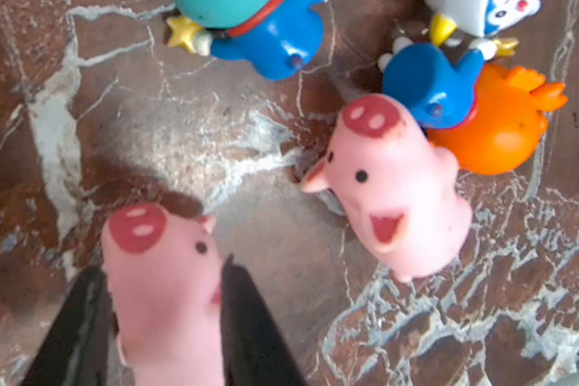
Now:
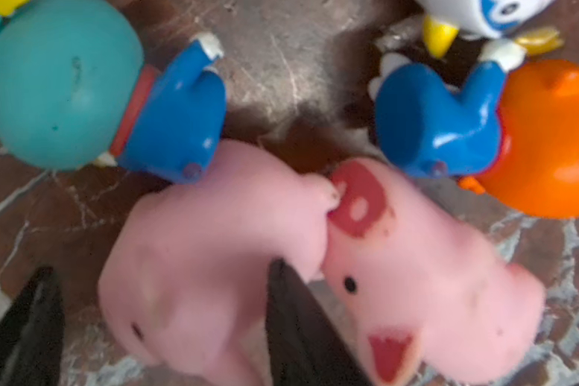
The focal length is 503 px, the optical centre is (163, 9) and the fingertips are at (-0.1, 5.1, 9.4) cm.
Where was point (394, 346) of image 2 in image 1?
[389, 221]
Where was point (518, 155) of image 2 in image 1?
[477, 119]
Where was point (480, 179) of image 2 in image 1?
[443, 136]
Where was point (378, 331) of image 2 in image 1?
[378, 211]
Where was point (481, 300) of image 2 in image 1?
[446, 204]
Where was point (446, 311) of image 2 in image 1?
[429, 200]
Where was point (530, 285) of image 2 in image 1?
[468, 211]
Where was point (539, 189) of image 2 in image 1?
[480, 149]
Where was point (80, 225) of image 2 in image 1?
[156, 96]
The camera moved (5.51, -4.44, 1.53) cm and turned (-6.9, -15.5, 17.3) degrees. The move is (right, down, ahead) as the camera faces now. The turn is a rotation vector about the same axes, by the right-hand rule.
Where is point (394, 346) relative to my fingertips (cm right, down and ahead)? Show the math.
Same point in image 1: (389, 221)
Lens distortion: small
Without the rotation = (389, 221) rotated by (6.9, 15.5, -17.3) degrees = (622, 78)
Disparity in y = 78 - 346 = -268 px
Pixels from centre = 78 - 9 = 69 px
Depth = (focal length * move down - pixels from centre * move ahead) / disparity = (503 * (-4.44) - 69 * 1.53) / (-268) = (-2233.32 - 105.57) / (-268) = -2338.89 / (-268) = 8.7 cm
Right of the camera ~ 4.0 cm
Down from the camera ~ 5.5 cm
Offset = (right, down, depth) - fingertips = (4.0, 5.5, 8.7) - (-0.1, 5.1, 9.4) = (4.1, 0.4, -0.7) cm
Between the fingers? maybe
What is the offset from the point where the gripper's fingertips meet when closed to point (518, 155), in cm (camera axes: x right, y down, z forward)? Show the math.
Same point in image 1: (477, 119)
Lens distortion: small
Without the rotation = (477, 119) rotated by (6.9, 15.5, -17.3) degrees = (721, -68)
Disparity in y = -68 - 155 = -223 px
Pixels from centre = -68 - 9 = -77 px
Depth = (focal length * move down - pixels from centre * move ahead) / disparity = (503 * (-4.44) - (-77) * 1.53) / (-223) = (-2233.32 - (-117.81)) / (-223) = -2115.51 / (-223) = 9.5 cm
Right of the camera = (x - centre x) * depth / focal length = (518 - 163) * 9.5 / 503 = 6.7 cm
Down from the camera = (y - centre y) * depth / focal length = (155 - 9) * 9.5 / 503 = 2.8 cm
Offset = (right, down, depth) - fingertips = (6.7, 2.8, 9.5) - (-0.1, 5.1, 9.4) = (6.8, -2.3, 0.1) cm
Between the fingers? no
